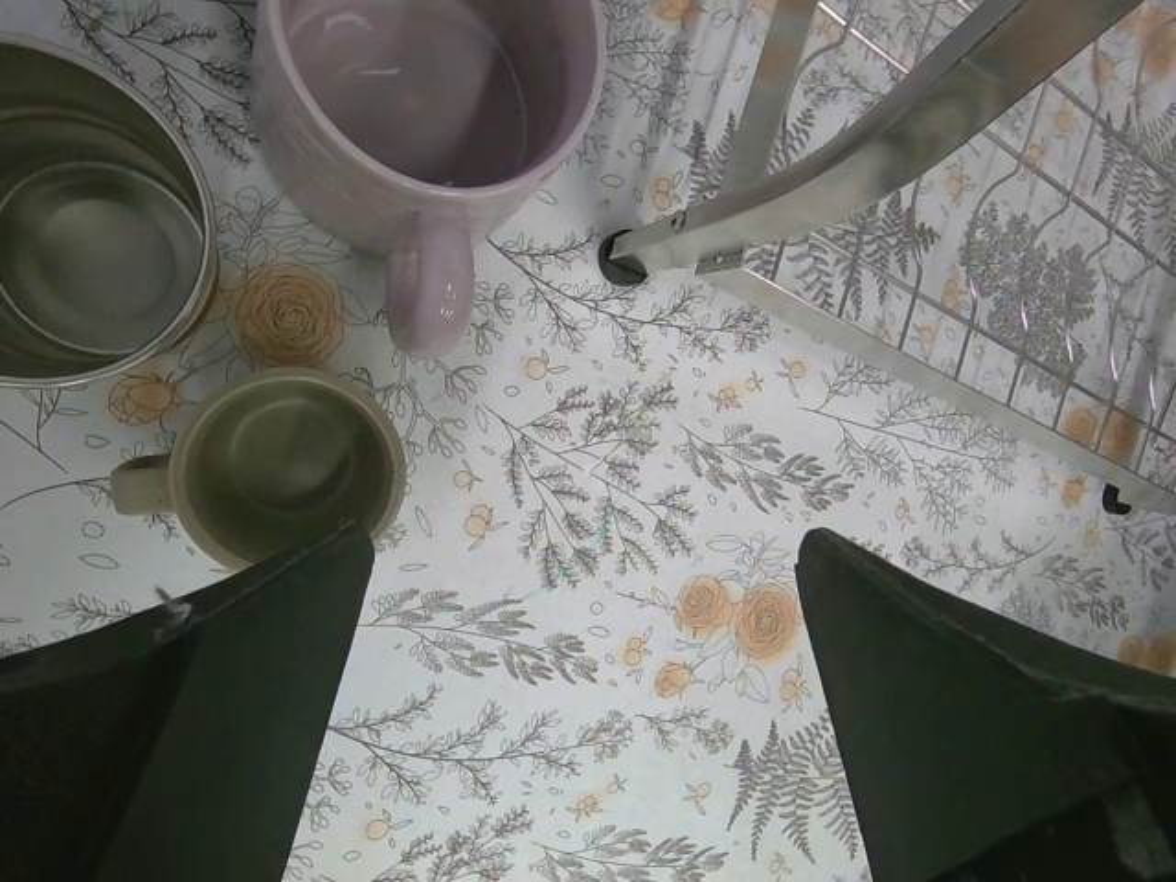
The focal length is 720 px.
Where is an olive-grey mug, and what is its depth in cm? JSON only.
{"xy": [287, 454], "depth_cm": 25.6}
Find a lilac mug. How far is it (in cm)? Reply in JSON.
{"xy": [414, 118], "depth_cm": 26.5}
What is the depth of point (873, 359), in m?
0.35
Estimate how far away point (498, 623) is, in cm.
30.4
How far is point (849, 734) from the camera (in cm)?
12.0
